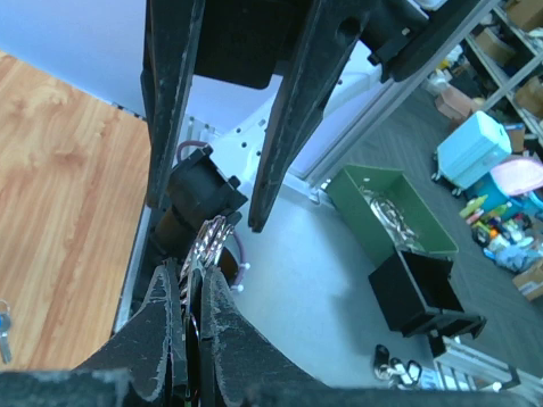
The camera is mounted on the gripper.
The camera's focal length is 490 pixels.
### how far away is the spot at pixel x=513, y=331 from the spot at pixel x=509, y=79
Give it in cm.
Straight line: 308.3 cm.

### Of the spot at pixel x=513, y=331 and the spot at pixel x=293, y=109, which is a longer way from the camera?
The spot at pixel x=513, y=331, I'd say.

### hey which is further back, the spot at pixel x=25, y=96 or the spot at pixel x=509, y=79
The spot at pixel x=509, y=79 sits farther back.

